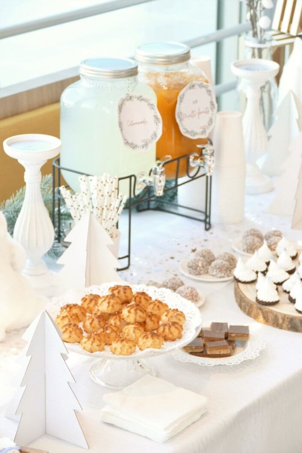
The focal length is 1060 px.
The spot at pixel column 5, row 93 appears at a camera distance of 2.40 metres.
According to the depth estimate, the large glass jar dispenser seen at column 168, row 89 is 2.19 metres from the camera.
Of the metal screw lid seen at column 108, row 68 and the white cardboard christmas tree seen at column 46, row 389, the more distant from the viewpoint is the metal screw lid.
